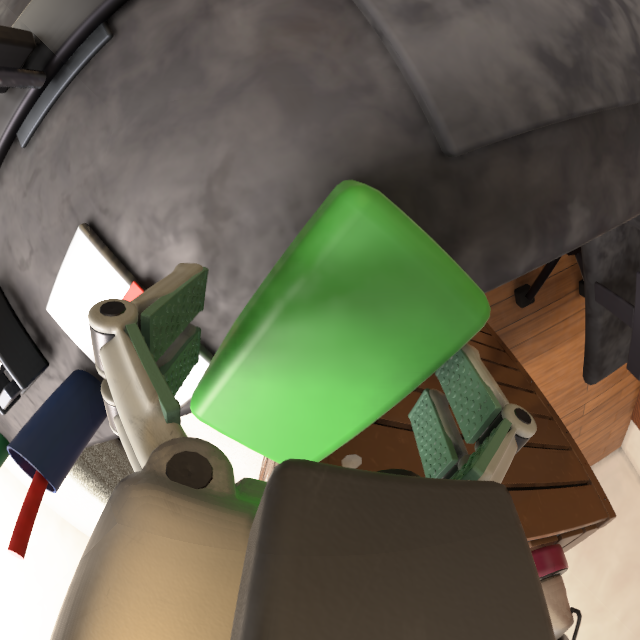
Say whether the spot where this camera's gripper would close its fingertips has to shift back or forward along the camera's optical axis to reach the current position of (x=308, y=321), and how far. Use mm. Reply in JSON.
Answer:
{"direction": "back", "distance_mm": 26}

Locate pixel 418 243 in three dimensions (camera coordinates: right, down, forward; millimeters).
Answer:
(33, -26, 95)

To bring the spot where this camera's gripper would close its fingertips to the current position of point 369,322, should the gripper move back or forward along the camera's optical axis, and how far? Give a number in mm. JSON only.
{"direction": "back", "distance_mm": 27}

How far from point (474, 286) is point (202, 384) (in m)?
0.127

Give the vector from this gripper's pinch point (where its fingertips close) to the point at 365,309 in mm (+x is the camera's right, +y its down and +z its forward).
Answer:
(16, -18, -29)

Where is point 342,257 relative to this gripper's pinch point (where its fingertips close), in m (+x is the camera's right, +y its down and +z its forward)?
(0.007, -0.035, -0.037)

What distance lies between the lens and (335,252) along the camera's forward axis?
0.097m

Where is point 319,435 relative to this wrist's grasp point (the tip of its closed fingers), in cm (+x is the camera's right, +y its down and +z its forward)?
(-0.1, 4.1, 0.3)

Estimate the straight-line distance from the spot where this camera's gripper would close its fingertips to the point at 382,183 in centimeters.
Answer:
11.5

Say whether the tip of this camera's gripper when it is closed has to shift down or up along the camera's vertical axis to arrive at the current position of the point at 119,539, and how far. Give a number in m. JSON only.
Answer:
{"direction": "down", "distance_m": 0.016}

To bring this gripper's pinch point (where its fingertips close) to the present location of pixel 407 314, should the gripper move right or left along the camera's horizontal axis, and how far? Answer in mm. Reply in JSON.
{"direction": "right", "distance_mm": 31}

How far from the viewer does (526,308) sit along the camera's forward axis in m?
0.991

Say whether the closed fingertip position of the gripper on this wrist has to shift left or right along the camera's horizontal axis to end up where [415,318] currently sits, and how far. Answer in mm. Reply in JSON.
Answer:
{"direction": "right", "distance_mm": 34}

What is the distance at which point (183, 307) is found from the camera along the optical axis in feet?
0.334

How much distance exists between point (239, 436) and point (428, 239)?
0.416 ft

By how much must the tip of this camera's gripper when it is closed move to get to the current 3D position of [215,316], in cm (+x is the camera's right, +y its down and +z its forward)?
(-8.2, -1.7, 9.0)

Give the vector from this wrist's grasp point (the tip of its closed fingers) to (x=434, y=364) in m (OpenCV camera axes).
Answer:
(0.046, 0.004, -0.019)

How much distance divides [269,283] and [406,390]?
7.3 centimetres

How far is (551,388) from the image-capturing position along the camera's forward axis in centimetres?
117.7

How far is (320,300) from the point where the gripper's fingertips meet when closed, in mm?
37
